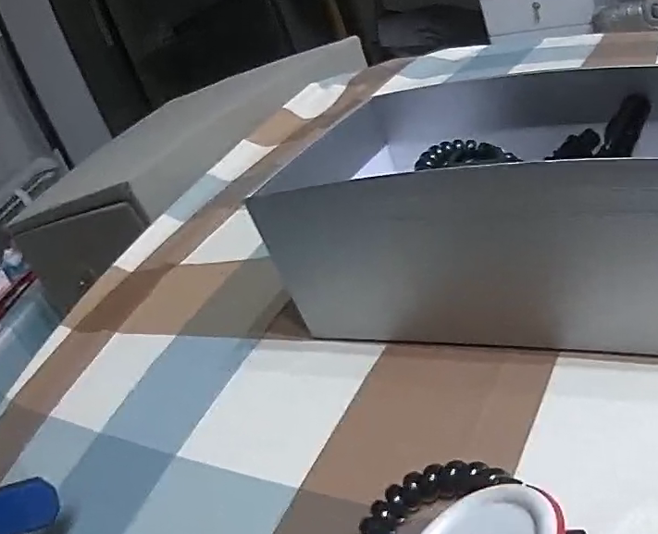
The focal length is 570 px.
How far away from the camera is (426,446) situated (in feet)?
0.514

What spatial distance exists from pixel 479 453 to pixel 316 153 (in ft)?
0.448

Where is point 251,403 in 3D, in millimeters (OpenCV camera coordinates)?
(-30, 50, 211)

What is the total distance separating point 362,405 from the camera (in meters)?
0.183

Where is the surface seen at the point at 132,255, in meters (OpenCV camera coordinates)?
(-0.151, -0.015, 0.423)

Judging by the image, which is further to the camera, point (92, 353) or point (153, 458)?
point (92, 353)

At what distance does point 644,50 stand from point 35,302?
2.897 feet

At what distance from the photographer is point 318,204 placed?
18.2cm

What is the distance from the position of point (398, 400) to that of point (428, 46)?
1.933 m

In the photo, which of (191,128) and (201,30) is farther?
(201,30)

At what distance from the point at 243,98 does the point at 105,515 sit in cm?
45.0

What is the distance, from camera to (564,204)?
0.137m

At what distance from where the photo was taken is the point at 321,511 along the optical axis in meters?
0.153

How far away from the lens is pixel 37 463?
251mm

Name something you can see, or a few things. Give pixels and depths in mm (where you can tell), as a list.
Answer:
- silver box [557, 275]: 150 mm
- black beaded bracelet [453, 475]

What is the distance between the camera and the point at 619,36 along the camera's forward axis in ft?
1.619

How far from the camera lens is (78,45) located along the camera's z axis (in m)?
2.573

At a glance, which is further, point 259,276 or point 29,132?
point 29,132
